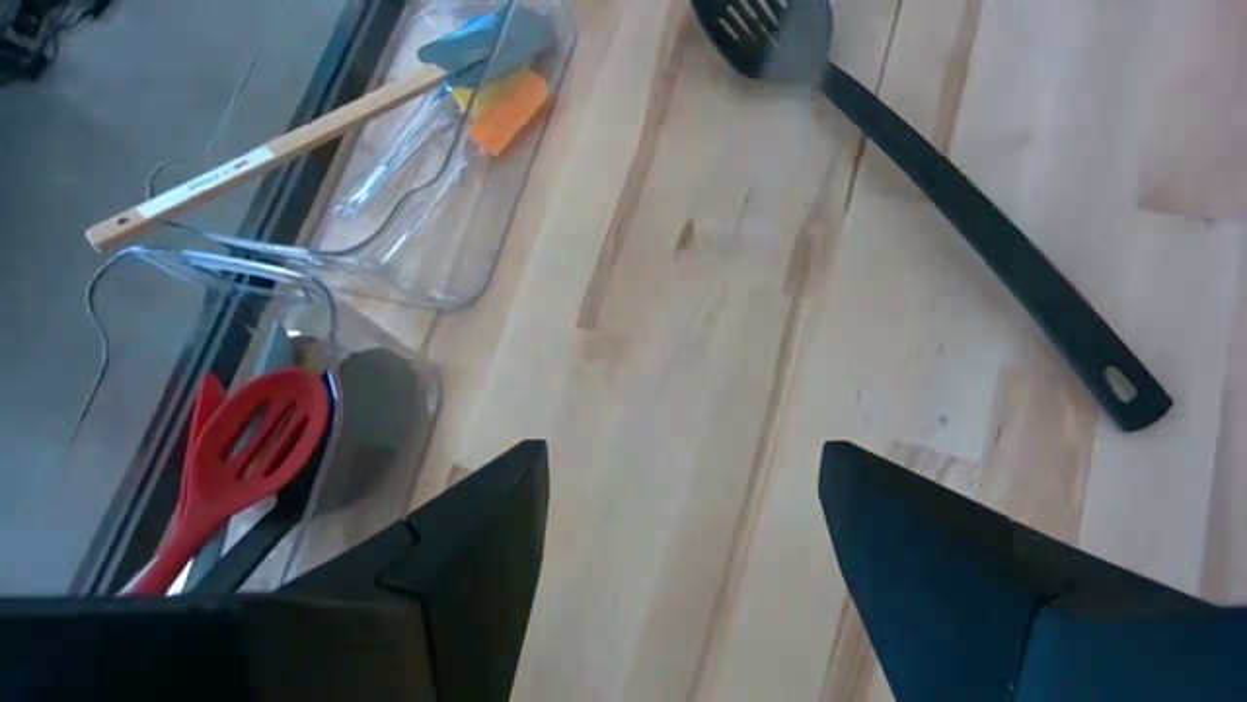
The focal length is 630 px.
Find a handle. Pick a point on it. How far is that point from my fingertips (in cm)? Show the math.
Where the fingertips would meet: pixel (687, 466), depth: about 11.0 cm
Handle: pixel (1123, 387), depth: about 27.9 cm
Ahead = object depth - fingertip depth = 27.9 - 11.0 = 16.9 cm
Right of the fingertips: about 21.1 cm
Down from the fingertips: about -0.5 cm
Total distance = sqrt(ahead^2 + right^2 + down^2) = sqrt(16.9^2 + 21.1^2 + (-0.5)^2) = 27.0 cm
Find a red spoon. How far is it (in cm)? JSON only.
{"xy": [254, 447], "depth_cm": 33.2}
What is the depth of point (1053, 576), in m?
0.062
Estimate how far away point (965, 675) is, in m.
0.068
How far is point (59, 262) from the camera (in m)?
1.876
